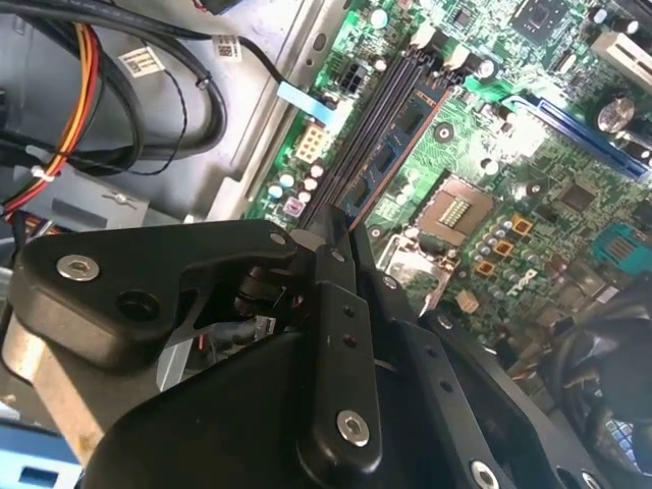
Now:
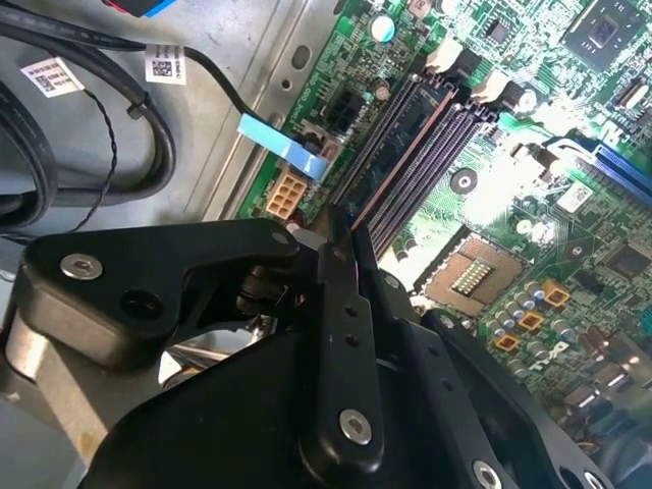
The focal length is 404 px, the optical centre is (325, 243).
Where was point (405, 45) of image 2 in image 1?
[396, 30]
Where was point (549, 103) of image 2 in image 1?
[504, 70]
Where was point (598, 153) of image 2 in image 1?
[542, 107]
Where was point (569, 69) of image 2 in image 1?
[517, 44]
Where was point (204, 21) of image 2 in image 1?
[249, 17]
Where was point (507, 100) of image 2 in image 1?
[469, 66]
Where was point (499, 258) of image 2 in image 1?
[475, 195]
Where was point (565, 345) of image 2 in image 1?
[534, 273]
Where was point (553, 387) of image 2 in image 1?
[527, 311]
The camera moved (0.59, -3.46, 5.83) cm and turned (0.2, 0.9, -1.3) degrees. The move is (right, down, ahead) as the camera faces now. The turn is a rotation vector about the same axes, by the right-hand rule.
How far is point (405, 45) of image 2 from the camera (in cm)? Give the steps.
Same point in image 1: (396, 30)
Lens distortion: small
With the camera's turn undone = (396, 30) rotated by (-0.2, -0.9, 1.3) degrees = (394, 34)
Parallax in x = 394 − 405 = -11 px
Pixels from centre = 394 − 325 = 69 px
Depth = (focal length × move right − pixels from centre × move ahead) ÷ parallax = (404 × 0.59 − 69 × 5.83) ÷ (-11) = (238.36 − 402.27) ÷ (-11) = -163.91 ÷ (-11) = 14.9 cm
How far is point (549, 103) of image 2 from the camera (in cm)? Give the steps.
Same point in image 1: (504, 70)
Lens distortion: small
With the camera's turn undone = (504, 70) rotated by (-0.2, -0.9, 1.3) degrees = (500, 77)
Parallax in x = 500 − 549 = -49 px
Pixels from centre = 500 − 325 = 175 px
Depth = (focal length × move right − pixels from centre × move ahead) ÷ parallax = (404 × 0.59 − 175 × 5.83) ÷ (-49) = (238.36 − 1020.25) ÷ (-49) = -781.89 ÷ (-49) = 16.0 cm
